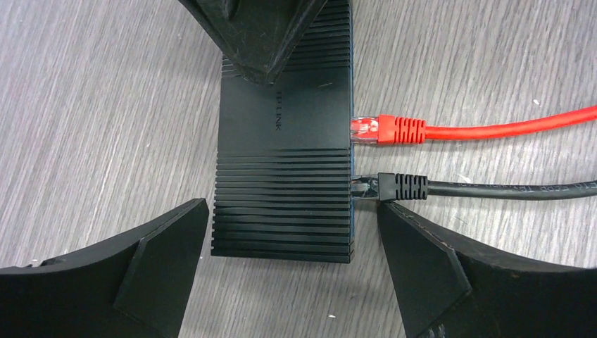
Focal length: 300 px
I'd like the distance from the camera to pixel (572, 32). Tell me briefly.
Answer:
I'd estimate 14.6 centimeters.
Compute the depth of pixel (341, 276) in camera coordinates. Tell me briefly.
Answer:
15.4 centimeters from the camera.
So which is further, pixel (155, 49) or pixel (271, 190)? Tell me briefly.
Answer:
Pixel (155, 49) is further away.
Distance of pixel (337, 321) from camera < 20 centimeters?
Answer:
Yep
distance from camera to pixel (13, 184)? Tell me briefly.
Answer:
It's about 21.0 centimeters away.
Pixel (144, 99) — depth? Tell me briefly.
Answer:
About 19.5 centimeters from the camera.
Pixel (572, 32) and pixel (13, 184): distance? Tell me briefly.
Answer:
It comes to 34.5 centimeters.
